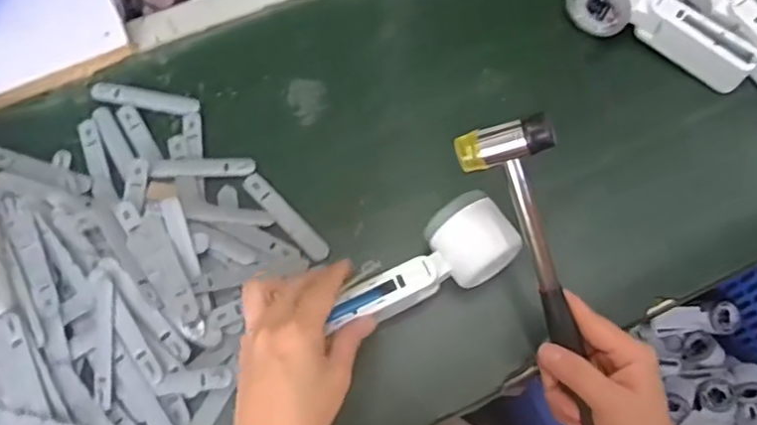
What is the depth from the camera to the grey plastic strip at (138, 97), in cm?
53.2
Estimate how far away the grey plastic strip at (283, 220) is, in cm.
49.3
